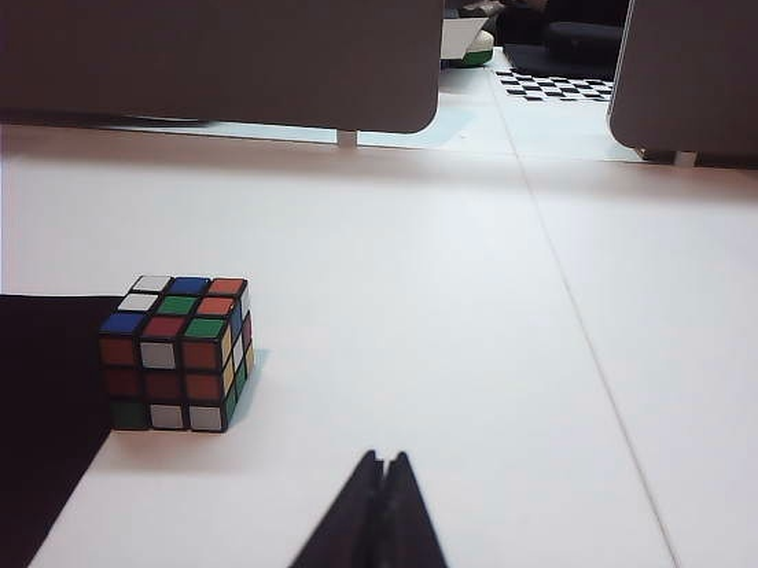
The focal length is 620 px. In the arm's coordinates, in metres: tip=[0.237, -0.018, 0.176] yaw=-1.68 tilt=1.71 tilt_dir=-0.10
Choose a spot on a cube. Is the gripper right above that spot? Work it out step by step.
Cube: pixel (173, 351)
Spot straight below the gripper: below the image
Offset right in the image ~ -0.115 m
Offset up in the image ~ 0.174 m
Image right, in the arm's axes = (cos(yaw), sin(yaw)) = (cos(-1.68), sin(-1.68)) = (-0.109, -0.994)
Image up, in the arm's axes = (-sin(yaw), cos(yaw)) = (0.994, -0.109)
Move = offset right * image right + offset up * image up = -0.115 * (-0.109, -0.994) + 0.174 * (0.994, -0.109) = (0.185, 0.095) m
Target = tip + move = (0.237, -0.018) + (0.185, 0.095) = (0.422, 0.077) m
Distance to move = sqrt(0.185**2 + 0.095**2) = 0.208 m
Lined up (within 0.02 m)? 0.208 >= 0.02, so no
